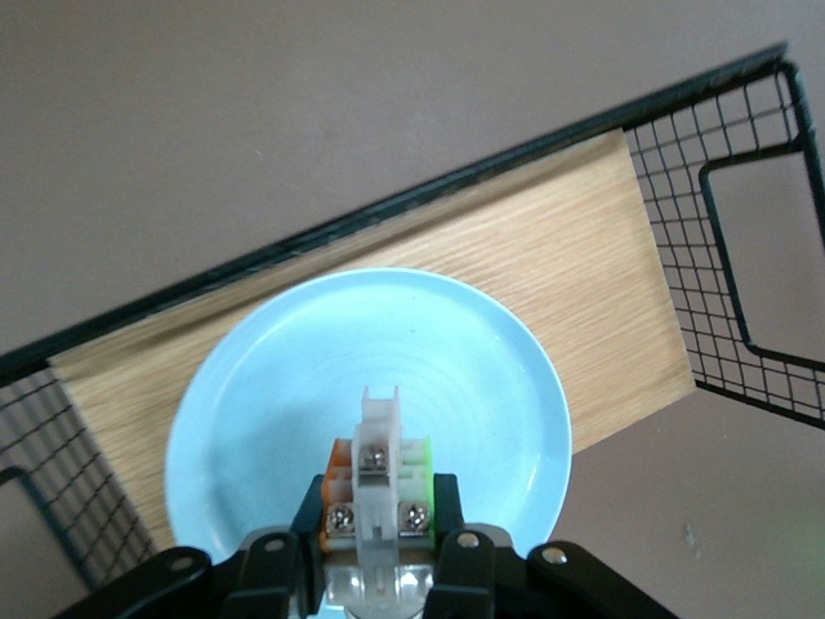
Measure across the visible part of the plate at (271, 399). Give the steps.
Physical span ≈ 17.7 cm
Opposite edges: (175, 417), (566, 409)
Span in the image = √((566 − 175)² + (417 − 409)²) = 391 px
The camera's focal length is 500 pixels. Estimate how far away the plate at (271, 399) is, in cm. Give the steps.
Depth = focal length × physical span ÷ span in the image = 500 × 17.7 ÷ 391 = 22.6 cm
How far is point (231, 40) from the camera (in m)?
0.35
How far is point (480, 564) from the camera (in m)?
0.11
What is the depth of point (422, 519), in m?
0.13
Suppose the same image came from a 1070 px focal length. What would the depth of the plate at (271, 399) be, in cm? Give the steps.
Depth = focal length × physical span ÷ span in the image = 1070 × 17.7 ÷ 391 = 48.4 cm
